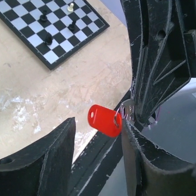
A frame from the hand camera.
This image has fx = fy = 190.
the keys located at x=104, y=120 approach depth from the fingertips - 12 millimeters
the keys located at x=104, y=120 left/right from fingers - right by 5 millimeters
